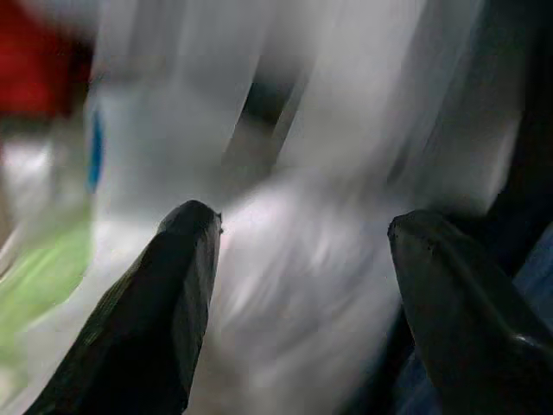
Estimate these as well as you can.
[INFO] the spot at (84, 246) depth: 190 millimeters
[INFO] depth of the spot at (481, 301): 62 millimeters
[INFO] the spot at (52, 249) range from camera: 196 millimeters
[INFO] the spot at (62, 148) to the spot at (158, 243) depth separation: 97 millimeters
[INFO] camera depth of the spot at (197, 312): 73 millimeters
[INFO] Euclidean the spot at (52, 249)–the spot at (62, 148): 63 millimeters
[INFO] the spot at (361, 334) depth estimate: 228 millimeters
